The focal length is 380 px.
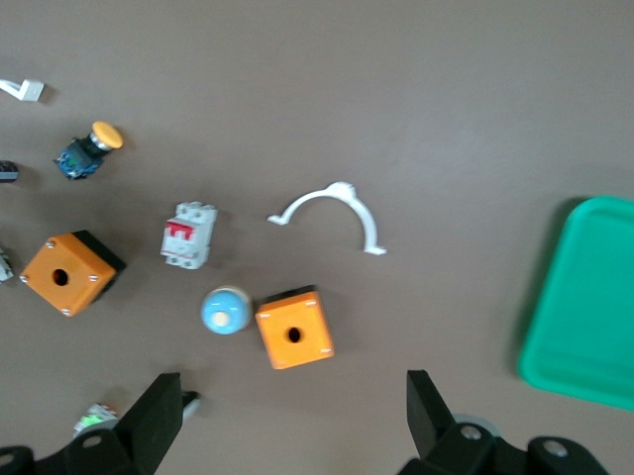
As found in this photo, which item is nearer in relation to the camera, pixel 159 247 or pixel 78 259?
pixel 78 259

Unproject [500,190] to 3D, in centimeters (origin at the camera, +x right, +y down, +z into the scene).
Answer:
(23.4, -6.3, 49.3)

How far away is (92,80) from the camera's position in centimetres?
48.7

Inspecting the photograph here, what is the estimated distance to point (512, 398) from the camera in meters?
0.541

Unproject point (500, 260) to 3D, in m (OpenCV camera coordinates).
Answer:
(0.242, 0.029, 0.508)

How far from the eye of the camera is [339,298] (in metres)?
0.525

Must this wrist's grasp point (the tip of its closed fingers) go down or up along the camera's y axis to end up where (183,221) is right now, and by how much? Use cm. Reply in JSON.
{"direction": "up", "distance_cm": 8.1}

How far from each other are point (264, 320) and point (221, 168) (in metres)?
0.204

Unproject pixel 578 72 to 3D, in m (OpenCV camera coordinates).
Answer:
(0.317, -0.204, 0.466)

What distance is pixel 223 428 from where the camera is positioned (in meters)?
0.565

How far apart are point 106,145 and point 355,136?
311 millimetres

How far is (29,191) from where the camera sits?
1.691ft

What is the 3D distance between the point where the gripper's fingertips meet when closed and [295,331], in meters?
0.316

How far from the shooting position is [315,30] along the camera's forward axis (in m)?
0.468

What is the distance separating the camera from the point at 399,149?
48.9 cm

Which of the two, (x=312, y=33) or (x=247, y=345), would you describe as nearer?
(x=312, y=33)

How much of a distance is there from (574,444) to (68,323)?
62.2cm

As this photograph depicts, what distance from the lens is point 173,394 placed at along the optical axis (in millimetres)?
142

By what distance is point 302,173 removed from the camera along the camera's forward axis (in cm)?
49.9

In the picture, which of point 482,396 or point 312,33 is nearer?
point 312,33

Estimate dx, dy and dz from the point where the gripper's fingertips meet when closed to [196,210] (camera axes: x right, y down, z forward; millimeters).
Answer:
(-139, -95, 305)

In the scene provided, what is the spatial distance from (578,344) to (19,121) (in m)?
0.811

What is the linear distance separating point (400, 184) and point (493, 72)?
0.176 meters

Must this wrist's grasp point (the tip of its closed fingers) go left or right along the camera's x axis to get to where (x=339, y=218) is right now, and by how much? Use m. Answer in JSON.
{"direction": "right", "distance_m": 0.037}

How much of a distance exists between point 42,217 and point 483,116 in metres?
0.601
